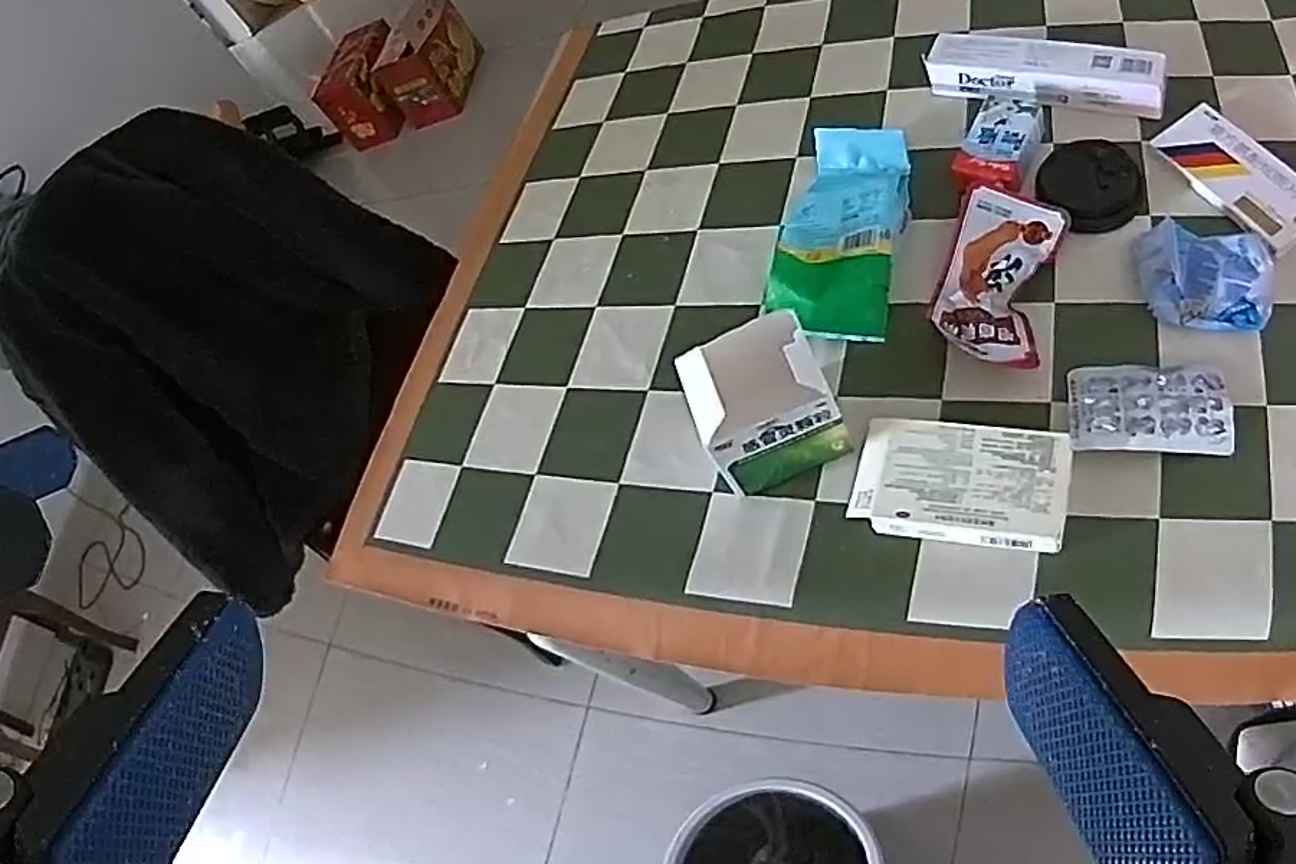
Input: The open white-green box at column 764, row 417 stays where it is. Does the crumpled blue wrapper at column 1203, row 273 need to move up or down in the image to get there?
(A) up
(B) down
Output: B
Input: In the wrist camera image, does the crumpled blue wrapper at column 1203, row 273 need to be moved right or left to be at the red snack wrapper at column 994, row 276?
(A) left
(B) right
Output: A
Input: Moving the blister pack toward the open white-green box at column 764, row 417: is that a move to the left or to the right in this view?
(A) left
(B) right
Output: A
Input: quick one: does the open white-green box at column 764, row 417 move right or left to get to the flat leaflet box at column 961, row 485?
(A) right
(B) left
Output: A
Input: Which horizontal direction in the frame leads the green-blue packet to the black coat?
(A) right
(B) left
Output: B
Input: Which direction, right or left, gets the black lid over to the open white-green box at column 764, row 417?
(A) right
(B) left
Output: B
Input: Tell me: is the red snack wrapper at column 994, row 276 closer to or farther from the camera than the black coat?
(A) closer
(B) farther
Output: A
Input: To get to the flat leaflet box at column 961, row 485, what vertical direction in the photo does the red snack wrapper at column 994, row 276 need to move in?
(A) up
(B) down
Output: B
